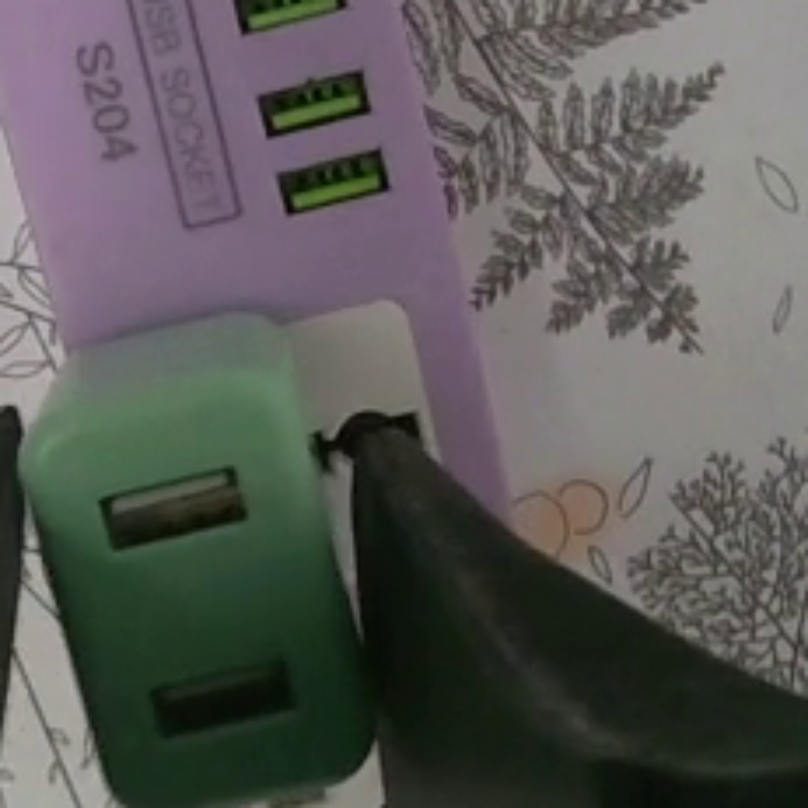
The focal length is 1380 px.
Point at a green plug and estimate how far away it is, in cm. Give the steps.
Pixel: (194, 568)
Edge pixels: (56, 606), (335, 537)
Size in pixels = √((335 - 56)² + (606 - 537)²) = 287 px
Physical size ≈ 2.5 cm
Distance = focal length · physical size / size in pixels = 1380 · 2.5 / 287 = 12.0 cm
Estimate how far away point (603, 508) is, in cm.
20.2
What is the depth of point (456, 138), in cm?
19.4
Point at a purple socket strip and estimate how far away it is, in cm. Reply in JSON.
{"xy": [194, 106], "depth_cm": 16.2}
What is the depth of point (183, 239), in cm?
16.4
